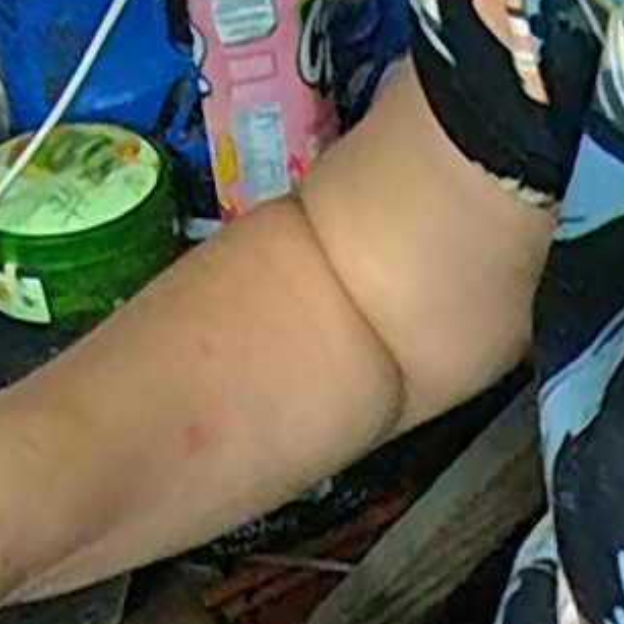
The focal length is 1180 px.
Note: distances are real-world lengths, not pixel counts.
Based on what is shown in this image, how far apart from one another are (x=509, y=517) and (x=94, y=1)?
1.395 ft

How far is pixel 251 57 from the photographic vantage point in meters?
0.52

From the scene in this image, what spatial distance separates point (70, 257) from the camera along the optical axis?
53.8cm

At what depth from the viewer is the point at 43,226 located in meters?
0.53

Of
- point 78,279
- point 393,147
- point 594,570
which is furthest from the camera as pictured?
point 78,279

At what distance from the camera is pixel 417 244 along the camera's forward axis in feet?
1.10

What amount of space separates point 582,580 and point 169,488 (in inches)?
4.65

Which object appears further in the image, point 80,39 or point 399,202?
point 80,39

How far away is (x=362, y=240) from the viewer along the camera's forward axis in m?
0.35

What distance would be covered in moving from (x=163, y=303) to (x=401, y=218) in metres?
0.08

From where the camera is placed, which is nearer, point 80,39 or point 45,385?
point 45,385

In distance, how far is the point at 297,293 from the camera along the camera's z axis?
0.37 metres

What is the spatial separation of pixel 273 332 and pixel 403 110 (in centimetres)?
7.6

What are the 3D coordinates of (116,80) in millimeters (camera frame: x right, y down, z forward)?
(-98, -116, 586)

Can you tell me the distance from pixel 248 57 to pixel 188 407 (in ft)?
0.77

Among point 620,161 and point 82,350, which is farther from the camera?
point 82,350

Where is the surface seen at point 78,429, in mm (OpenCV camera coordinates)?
(-58, 29, 291)

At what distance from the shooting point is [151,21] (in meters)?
0.57

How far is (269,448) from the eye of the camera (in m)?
0.35

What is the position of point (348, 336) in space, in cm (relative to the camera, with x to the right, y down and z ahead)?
(1.1, 0.8, 37.1)

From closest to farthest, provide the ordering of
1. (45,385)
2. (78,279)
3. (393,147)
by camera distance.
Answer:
(45,385)
(393,147)
(78,279)

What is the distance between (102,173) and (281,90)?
9.8cm

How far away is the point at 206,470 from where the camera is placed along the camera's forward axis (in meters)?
0.34
